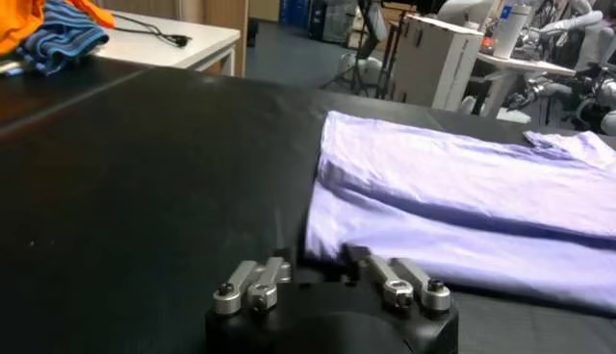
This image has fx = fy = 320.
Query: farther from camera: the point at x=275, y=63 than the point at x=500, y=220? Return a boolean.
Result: True
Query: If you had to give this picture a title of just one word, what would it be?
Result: Laundry
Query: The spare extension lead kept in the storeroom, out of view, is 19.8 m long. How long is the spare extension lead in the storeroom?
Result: The spare extension lead is 19.8 m long.
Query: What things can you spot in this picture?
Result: There is a robot gripper, a folded lavender cloth on a black surface, a white table with orange and blue striped fabric, a black cable, and robot arms in the background.
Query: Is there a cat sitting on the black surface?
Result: No, there's no cat.
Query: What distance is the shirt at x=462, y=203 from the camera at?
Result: 0.305 m
